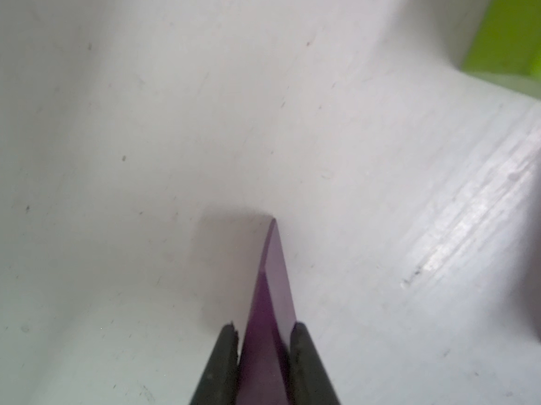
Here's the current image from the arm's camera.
### How long is a straight line from the fingertips to the purple wedge at (272,313) in centimeters?
1.7

